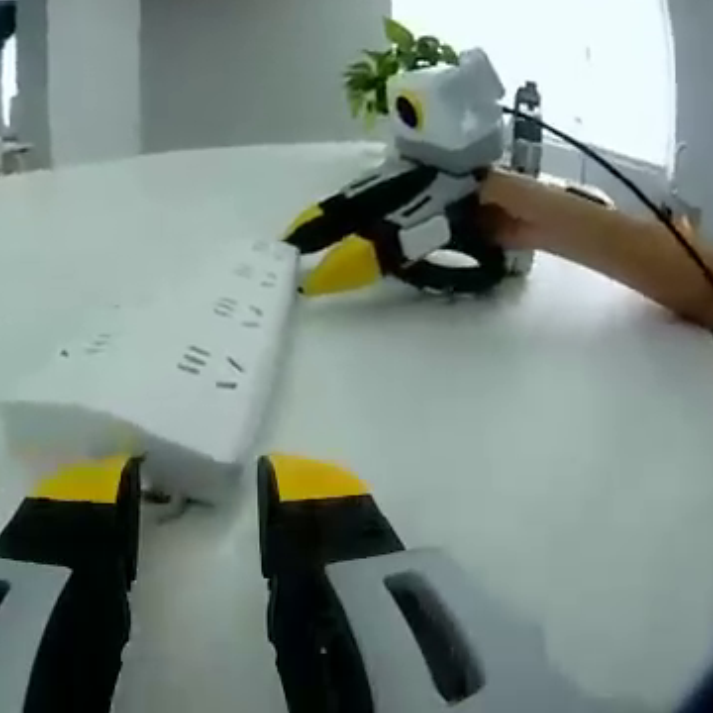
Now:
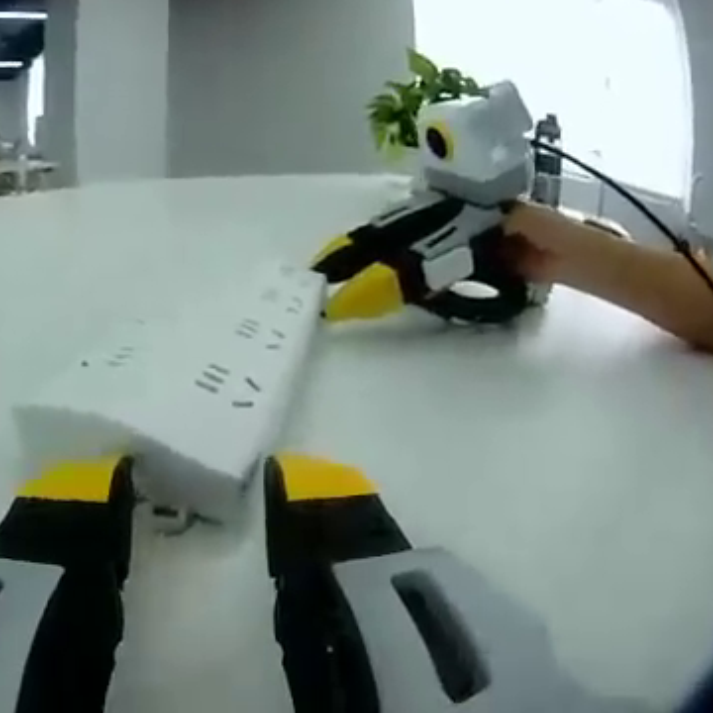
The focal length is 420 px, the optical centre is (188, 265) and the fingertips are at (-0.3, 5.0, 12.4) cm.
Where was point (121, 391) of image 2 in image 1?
[103, 379]
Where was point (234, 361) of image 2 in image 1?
[214, 342]
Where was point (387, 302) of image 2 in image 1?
[365, 274]
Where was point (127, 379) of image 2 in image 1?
[108, 366]
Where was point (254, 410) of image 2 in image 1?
[238, 392]
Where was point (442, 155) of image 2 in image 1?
[413, 124]
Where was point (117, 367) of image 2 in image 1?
[96, 354]
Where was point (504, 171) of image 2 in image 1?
[474, 140]
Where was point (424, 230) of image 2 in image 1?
[399, 200]
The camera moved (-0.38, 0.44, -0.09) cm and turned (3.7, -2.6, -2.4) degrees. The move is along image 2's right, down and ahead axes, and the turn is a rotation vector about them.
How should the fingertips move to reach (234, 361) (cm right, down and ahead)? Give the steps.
In image 1: (214, 342)
Lens distortion: too large to triangulate
Depth ≈ 16.7 cm
Right of the camera = (x - centre x) * depth / focal length = (234 - 188) * 16.7 / 420 = 1.8 cm
Down from the camera = (y - centre y) * depth / focal length = (361 - 265) * 16.7 / 420 = 3.8 cm
From the fingertips = (right, down, depth) - fingertips = (1.8, 3.8, 16.7) - (-0.3, 5.0, 12.4) = (2.1, -1.2, 4.3) cm
Between the fingers? no
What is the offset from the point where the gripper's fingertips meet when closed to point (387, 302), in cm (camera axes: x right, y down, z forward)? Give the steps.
In image 1: (365, 274)
Lens distortion: too large to triangulate
Depth ≈ 23.8 cm
Right of the camera ≈ 12.3 cm
Down from the camera ≈ 2.2 cm
From the fingertips = (right, down, depth) - fingertips = (12.3, 2.2, 23.8) - (-0.3, 5.0, 12.4) = (12.6, -2.8, 11.4) cm
Between the fingers? no
